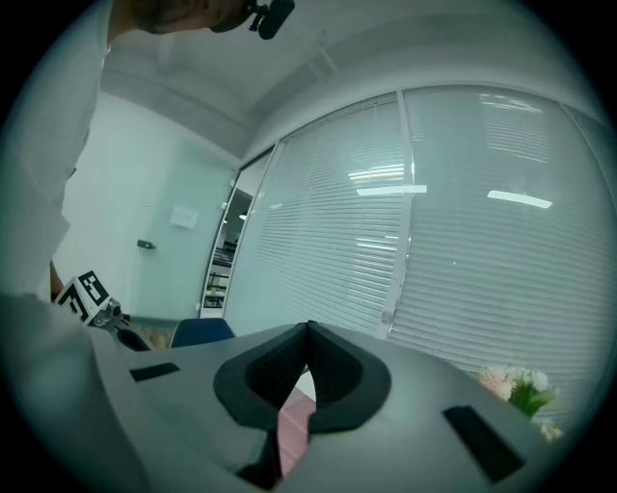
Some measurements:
Prompt: In this picture, how far from the camera is the surface at column 230, row 119? I need it in centimetres. Reply in plain English.
Response: About 182.8 centimetres from the camera.

Prompt: From this vantage point, how far off is the surface at column 176, row 261? I need it in centimetres. Reply in plain English.
Response: It's roughly 137.5 centimetres from the lens.

Prompt: How far is it from the surface at column 230, row 119 over to the surface at column 404, row 129? I need it in centimetres. Reply in plain English.
Response: Roughly 271.4 centimetres.

Prompt: Say the depth of the surface at column 262, row 223. I need it in centimetres. Reply in plain English.
Response: 101.7 centimetres.

Prompt: distance from camera to the surface at column 404, row 129? I need it in centimetres. Reply in plain English.
Response: The surface at column 404, row 129 sits about 51.7 centimetres away.

Prompt: Is the surface at column 326, row 288 further back in the scene than the surface at column 205, row 177? Return a boolean.
Response: False

Prompt: What depth would a depth sensor at the camera report for the surface at column 432, row 338? I need it in centimetres. Reply in plain English.
Response: The surface at column 432, row 338 sits about 30.7 centimetres away.

Prompt: Can you measure the surface at column 432, row 338 to the surface at column 205, row 177? I need it in centimetres. Reply in plain English.
Response: Just about 247.1 centimetres.

